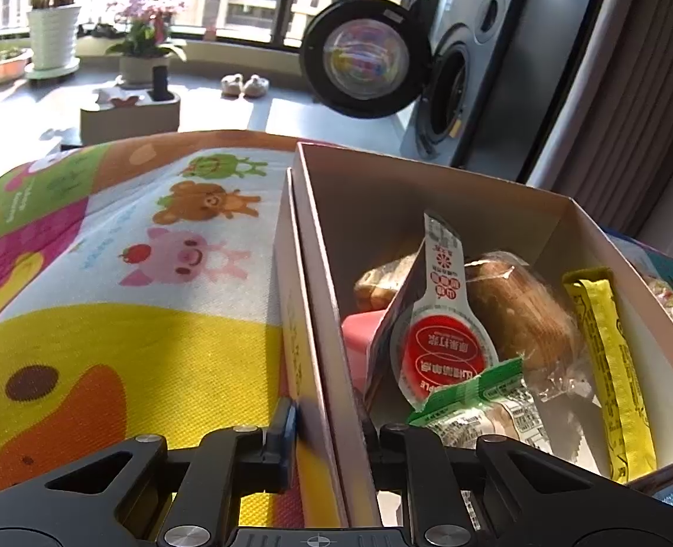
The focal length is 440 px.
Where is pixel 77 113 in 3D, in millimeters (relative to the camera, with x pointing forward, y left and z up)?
(1589, 1106, 715)

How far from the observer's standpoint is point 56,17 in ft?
5.346

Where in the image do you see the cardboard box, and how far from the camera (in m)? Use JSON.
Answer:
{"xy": [394, 197], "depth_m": 0.255}

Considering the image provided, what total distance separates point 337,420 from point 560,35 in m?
0.976

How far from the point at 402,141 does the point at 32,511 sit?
6.610ft

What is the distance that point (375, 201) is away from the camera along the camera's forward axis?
253 mm

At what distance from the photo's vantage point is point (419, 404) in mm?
175

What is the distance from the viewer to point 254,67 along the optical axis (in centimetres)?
223.6

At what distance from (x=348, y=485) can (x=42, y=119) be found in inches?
79.65

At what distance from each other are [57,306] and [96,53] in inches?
100.04

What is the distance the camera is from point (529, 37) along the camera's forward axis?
888mm

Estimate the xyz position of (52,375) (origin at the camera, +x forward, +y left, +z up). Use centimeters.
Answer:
(16.2, 12.5, -4.3)

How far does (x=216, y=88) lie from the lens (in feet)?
6.724

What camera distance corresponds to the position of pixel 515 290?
221 millimetres

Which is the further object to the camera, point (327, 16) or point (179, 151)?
point (327, 16)

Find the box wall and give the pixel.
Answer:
[345, 384]

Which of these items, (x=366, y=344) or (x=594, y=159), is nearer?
(x=366, y=344)

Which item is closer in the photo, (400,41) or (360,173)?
(360,173)

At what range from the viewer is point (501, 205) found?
0.269m
